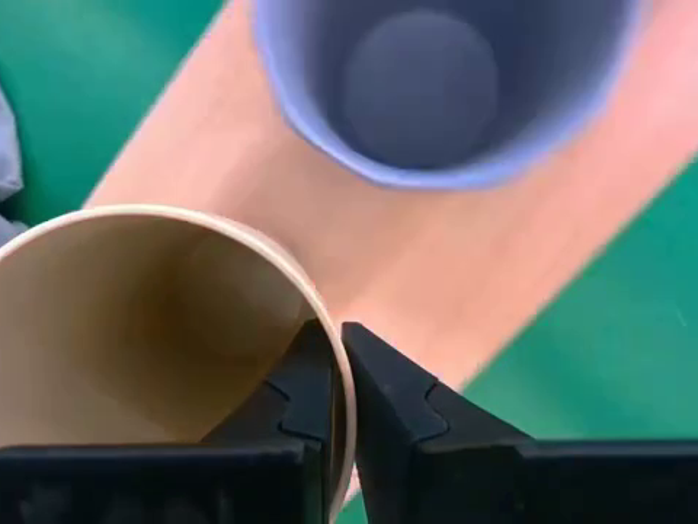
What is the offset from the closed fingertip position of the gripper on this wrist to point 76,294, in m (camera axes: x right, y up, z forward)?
(-0.069, 0.011, 0.005)

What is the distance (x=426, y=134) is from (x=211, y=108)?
101mm

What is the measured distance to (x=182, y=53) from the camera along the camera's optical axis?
1.192 ft

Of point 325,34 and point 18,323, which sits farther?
point 325,34

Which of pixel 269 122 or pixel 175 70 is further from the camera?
pixel 175 70

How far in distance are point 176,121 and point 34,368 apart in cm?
15.2

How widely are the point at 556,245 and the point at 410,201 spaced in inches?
2.54

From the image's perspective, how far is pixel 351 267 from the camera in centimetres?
22.2

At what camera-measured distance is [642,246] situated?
34.9cm

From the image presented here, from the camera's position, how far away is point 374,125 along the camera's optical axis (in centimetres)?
21.3

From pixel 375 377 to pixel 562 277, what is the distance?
160 millimetres

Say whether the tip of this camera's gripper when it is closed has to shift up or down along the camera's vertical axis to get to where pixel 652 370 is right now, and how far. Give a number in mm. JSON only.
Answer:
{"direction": "down", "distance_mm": 58}

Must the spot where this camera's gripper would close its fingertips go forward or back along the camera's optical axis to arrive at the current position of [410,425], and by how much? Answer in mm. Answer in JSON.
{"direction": "back", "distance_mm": 45}

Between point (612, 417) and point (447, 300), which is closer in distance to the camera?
point (447, 300)

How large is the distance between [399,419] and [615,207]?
18.0cm

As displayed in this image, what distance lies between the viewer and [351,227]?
0.722ft

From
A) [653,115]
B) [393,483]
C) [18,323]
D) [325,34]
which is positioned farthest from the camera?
[653,115]

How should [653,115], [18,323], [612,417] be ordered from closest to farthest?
[18,323]
[653,115]
[612,417]

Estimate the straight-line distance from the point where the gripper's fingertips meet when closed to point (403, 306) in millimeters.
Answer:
115

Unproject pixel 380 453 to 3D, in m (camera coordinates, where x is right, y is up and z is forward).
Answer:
(0.005, -0.031, 0.077)

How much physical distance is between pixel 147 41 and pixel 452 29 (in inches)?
10.76

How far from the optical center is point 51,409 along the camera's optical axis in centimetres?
10.8

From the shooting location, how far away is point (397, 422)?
0.224ft

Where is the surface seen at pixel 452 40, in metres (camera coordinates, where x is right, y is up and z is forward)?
(0.043, 0.094, 0.204)

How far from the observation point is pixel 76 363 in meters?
0.120

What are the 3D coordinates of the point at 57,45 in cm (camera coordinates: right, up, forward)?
(-24.4, 18.1, 37.2)

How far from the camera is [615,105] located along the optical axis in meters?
0.204
